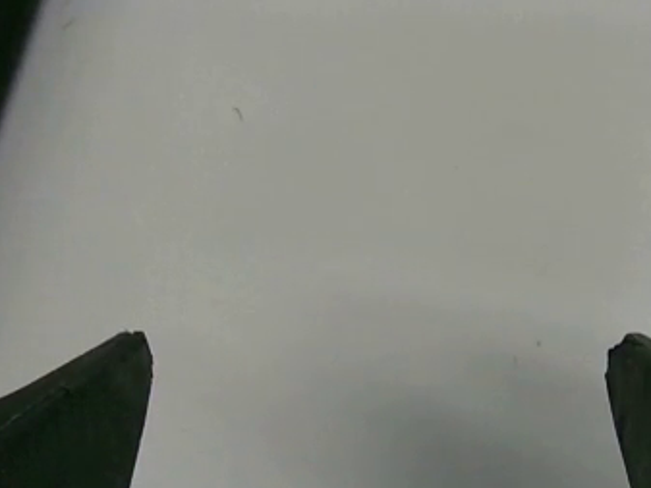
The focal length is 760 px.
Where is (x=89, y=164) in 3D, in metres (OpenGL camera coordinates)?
(-0.131, 0.044, -0.438)

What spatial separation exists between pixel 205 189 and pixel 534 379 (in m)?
0.192

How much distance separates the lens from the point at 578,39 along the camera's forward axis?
1.045ft

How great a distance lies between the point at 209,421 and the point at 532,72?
22.0cm

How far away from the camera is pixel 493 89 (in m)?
0.332

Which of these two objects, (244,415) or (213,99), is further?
(213,99)

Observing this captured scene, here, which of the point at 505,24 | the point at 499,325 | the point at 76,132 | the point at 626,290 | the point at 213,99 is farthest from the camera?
the point at 76,132

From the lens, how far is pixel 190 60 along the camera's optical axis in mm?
418

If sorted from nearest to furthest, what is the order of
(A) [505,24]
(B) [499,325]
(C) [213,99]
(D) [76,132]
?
1. (B) [499,325]
2. (A) [505,24]
3. (C) [213,99]
4. (D) [76,132]

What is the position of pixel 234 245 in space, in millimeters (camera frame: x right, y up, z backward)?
(-44, -1, -381)

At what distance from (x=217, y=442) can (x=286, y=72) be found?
0.185 metres

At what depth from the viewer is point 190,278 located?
38.9 centimetres

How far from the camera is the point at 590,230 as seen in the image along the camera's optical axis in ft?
0.987

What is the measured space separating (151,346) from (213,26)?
173 mm

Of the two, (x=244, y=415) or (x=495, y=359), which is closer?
(x=495, y=359)

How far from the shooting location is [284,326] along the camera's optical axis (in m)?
0.359

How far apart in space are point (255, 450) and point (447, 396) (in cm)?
9.6

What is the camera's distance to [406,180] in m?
0.344

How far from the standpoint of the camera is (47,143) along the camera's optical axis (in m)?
0.457

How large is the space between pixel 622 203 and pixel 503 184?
5.1 cm

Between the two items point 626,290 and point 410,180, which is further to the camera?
point 410,180

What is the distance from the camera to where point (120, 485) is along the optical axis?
5.36 inches

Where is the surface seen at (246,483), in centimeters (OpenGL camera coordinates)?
(-3.6, -11.0, -35.2)
